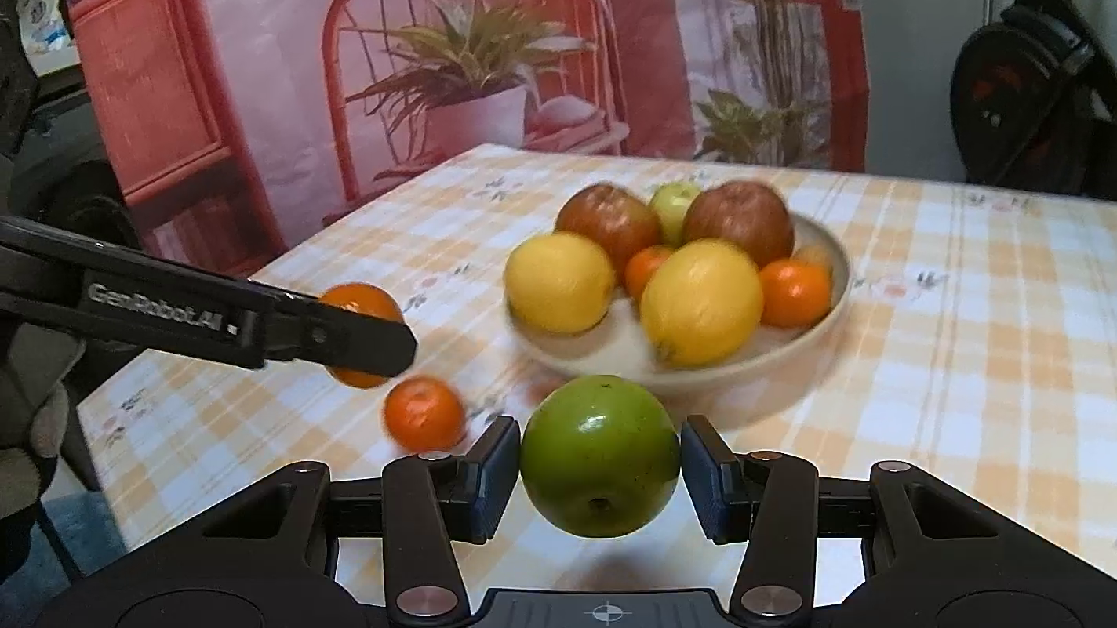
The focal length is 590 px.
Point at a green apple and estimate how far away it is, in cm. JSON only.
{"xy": [600, 457], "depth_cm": 13.2}
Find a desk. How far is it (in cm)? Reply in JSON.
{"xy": [1020, 339], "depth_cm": 25.0}
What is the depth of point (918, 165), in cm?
142.6
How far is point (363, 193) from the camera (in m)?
0.766
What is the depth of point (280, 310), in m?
0.138
